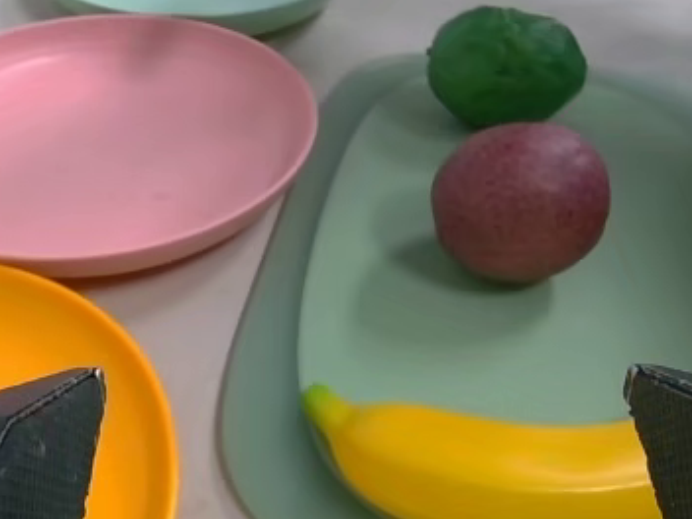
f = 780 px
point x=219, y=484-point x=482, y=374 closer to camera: point x=219, y=484
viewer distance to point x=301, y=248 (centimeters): 31
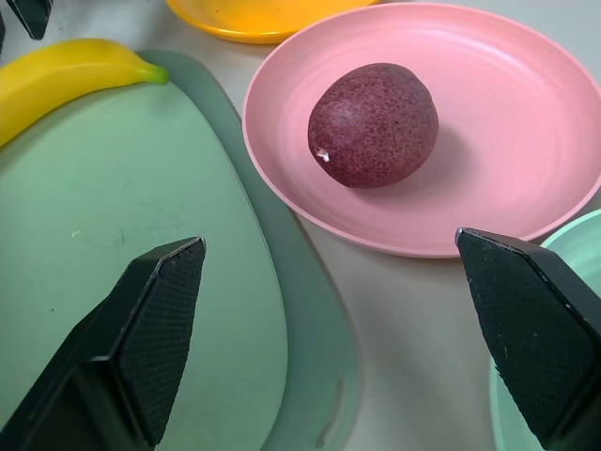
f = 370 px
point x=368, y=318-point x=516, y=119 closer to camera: point x=368, y=318
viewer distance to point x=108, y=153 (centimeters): 24
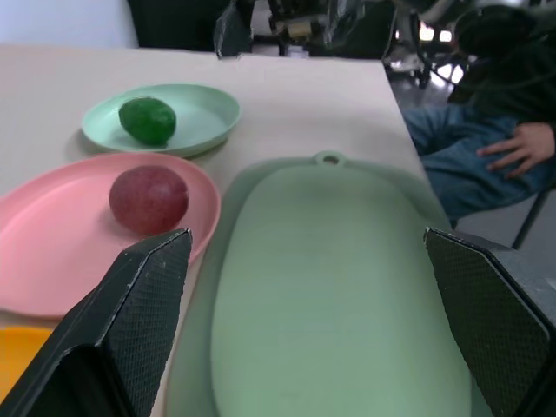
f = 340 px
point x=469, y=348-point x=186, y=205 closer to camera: point x=469, y=348
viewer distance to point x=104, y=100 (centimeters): 45
